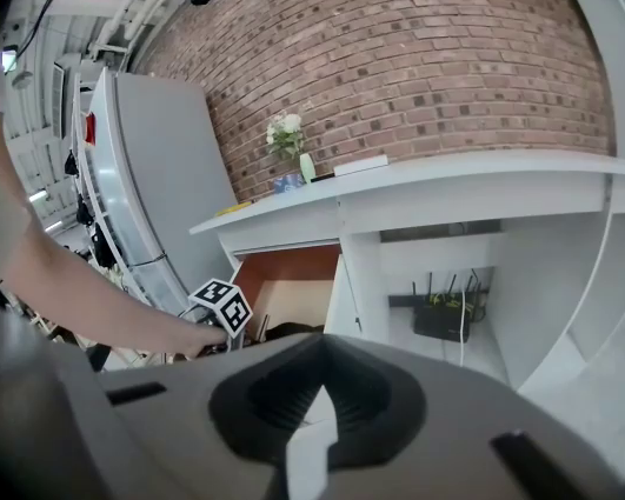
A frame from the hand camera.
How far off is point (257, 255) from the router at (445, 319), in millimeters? 856 millimeters
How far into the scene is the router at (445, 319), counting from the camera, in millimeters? 672 millimeters
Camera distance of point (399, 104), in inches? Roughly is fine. 20 inches
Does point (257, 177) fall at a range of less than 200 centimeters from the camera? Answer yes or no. yes
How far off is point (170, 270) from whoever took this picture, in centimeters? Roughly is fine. 59 centimeters
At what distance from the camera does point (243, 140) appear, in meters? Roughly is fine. 0.82 meters
